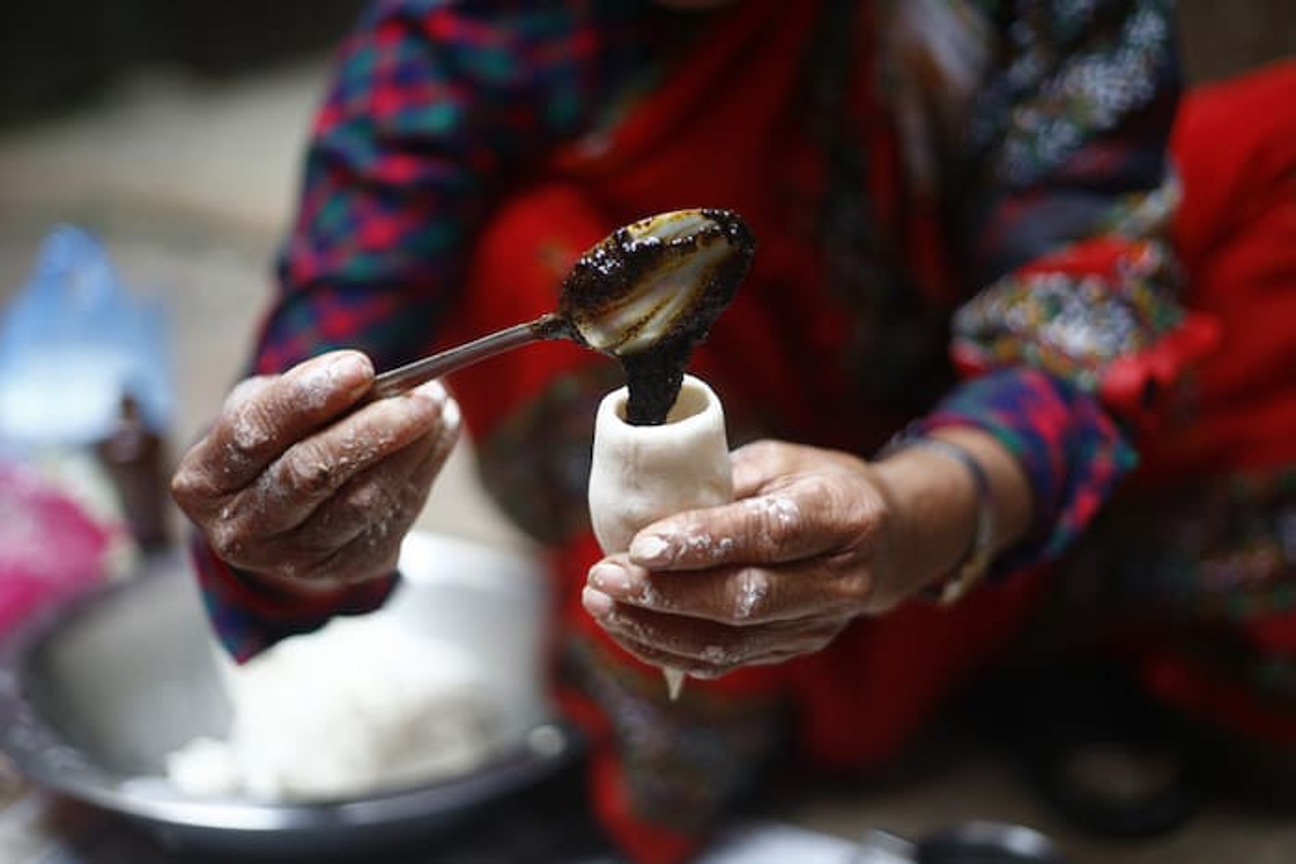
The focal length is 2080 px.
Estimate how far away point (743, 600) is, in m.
0.543
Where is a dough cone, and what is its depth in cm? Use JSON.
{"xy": [656, 469], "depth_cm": 53.2}
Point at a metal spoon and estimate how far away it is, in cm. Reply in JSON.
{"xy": [624, 295], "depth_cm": 52.1}
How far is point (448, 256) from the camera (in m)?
0.773
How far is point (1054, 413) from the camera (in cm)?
66.8
